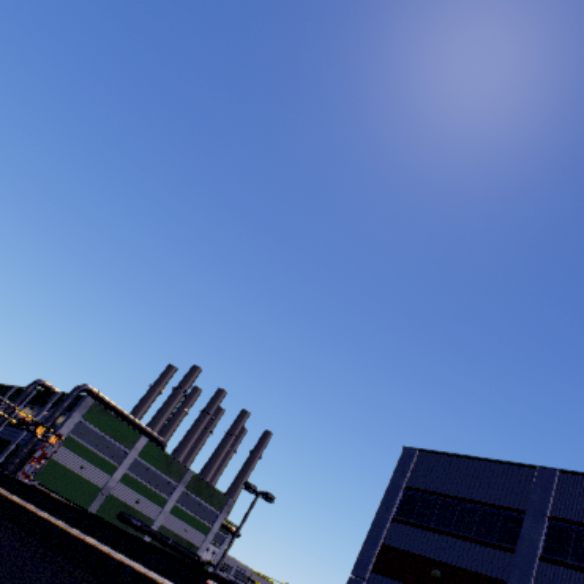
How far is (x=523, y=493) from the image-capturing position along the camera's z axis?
865 inches

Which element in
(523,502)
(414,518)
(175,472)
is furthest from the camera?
(175,472)

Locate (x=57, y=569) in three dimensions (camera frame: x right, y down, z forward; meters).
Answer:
(-1.14, 1.41, 2.62)

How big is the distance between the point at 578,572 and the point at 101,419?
53.0 metres

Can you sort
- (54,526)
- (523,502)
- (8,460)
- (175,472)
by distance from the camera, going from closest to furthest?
(54,526)
(523,502)
(8,460)
(175,472)

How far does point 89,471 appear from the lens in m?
58.4

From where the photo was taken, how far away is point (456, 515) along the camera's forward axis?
2340 cm

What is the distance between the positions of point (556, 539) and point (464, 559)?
168 inches

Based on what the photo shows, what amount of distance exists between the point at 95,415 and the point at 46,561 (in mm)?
61590

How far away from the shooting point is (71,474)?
2252 inches

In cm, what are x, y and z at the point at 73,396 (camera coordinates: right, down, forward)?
(-2310, 1229, 5894)

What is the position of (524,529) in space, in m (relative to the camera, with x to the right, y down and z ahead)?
(10.57, 10.92, 20.51)

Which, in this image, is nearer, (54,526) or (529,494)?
(54,526)

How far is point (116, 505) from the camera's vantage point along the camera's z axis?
59.8 metres

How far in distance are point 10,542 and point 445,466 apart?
85.7 ft

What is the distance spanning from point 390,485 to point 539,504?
833 cm

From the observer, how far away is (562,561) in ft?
61.6

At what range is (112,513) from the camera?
195ft

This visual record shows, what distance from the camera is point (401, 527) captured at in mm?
24691

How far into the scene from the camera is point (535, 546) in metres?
19.7

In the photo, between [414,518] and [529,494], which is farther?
[414,518]

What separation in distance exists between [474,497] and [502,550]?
3023 millimetres
